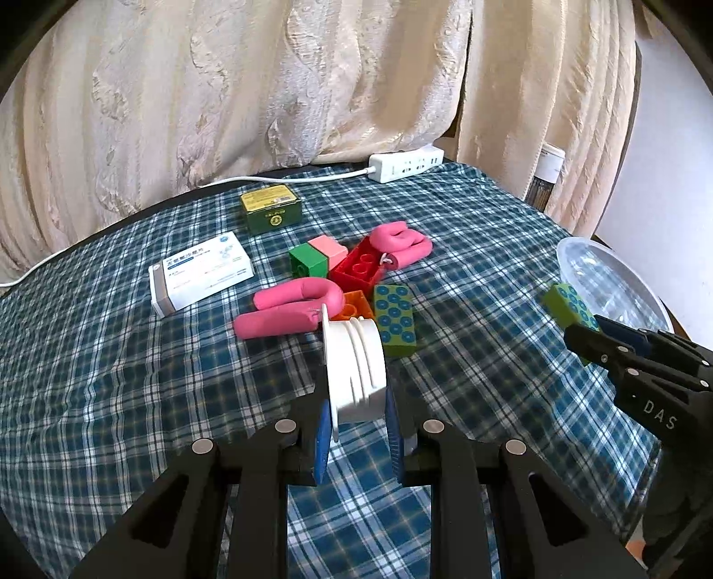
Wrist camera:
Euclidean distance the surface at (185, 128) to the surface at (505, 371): 0.511 m
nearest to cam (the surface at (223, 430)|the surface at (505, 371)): the surface at (223, 430)
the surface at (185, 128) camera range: 0.298 m
